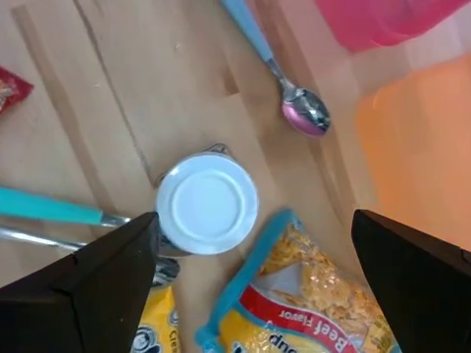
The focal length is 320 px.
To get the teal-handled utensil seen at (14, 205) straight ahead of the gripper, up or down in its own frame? Down
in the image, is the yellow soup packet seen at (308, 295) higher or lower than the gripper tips Lower
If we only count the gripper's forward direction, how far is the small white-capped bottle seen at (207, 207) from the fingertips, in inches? 1.2 in
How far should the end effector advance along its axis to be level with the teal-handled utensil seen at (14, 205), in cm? 10.7 cm
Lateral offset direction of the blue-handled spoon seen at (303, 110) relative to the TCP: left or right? Right
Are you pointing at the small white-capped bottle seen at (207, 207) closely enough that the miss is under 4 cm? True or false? True
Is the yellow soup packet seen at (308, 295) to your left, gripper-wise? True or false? False
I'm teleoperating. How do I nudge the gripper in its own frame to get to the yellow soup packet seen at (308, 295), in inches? 1.6 in right / 3.9 in down / 3.2 in forward
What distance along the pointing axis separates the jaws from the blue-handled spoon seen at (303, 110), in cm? 14.0 cm
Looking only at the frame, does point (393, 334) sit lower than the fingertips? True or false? True
